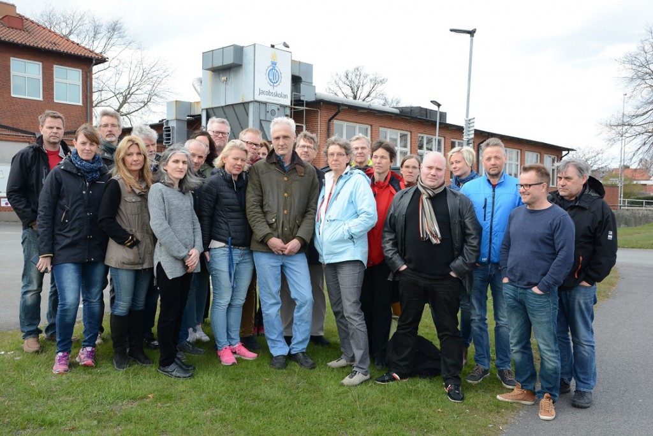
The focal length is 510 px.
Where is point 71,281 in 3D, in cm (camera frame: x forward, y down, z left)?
(463, 57, 229)

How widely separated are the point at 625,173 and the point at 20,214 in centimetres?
6418

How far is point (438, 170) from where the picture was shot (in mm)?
4469

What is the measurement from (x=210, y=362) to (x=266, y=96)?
1589 cm

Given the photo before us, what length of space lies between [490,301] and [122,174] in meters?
6.26

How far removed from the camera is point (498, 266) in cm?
461

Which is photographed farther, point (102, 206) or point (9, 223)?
point (9, 223)

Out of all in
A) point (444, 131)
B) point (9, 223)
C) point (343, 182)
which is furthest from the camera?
point (444, 131)

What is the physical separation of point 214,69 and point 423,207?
18.0 metres

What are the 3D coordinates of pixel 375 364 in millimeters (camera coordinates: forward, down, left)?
(5156, 1462, -488)

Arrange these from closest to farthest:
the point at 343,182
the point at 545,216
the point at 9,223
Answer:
the point at 545,216 → the point at 343,182 → the point at 9,223

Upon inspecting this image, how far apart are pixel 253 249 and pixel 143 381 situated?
151 centimetres

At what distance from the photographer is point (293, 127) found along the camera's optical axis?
515cm

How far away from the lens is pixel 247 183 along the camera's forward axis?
16.7ft

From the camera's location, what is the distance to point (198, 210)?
16.3 feet

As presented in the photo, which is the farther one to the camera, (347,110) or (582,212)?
(347,110)

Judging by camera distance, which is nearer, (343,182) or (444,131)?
(343,182)

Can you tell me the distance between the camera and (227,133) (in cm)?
647

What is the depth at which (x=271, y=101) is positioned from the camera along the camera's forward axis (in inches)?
786

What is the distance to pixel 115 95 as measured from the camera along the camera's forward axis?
3691cm

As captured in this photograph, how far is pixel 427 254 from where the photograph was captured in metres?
4.51

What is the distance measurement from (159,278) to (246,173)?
1.33 m

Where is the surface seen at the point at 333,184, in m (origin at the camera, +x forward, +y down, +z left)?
(5.00, -0.33, -0.07)
